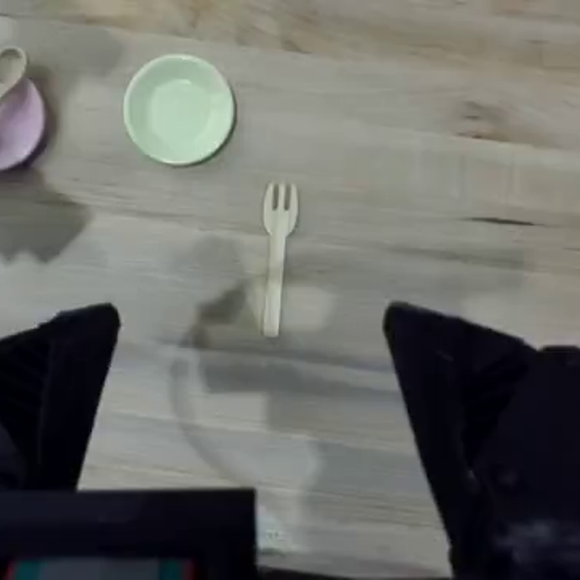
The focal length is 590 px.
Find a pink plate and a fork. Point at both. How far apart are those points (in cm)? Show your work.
Pink plate: pixel (12, 134), depth ≈ 42.9 cm
Fork: pixel (281, 194), depth ≈ 43.0 cm
Offset across the image ≈ 20.0 cm
Depth offset = 43.0 − 42.9 = 0.1 cm
Total distance = √(offset across the image² + depth offset²) = √(20.0² + 0.1²) = 20.0 cm
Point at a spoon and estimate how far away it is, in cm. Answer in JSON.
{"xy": [8, 65], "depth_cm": 42.4}
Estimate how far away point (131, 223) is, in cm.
43.5
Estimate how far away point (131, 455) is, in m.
0.44
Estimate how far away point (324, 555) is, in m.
0.43
